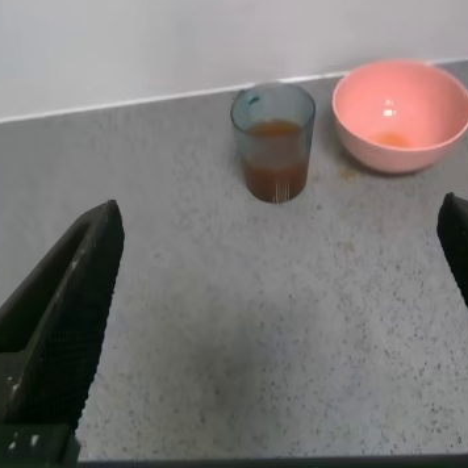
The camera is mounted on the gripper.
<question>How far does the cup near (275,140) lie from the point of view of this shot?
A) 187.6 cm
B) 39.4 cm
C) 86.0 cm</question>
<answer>B) 39.4 cm</answer>
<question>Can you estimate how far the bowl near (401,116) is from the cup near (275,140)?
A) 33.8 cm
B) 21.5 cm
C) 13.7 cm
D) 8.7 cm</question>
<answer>B) 21.5 cm</answer>
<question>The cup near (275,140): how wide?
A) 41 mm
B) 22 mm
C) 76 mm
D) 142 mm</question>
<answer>C) 76 mm</answer>
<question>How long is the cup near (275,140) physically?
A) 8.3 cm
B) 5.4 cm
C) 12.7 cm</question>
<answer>C) 12.7 cm</answer>
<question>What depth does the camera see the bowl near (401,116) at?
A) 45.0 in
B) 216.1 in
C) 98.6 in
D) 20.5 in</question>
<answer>D) 20.5 in</answer>
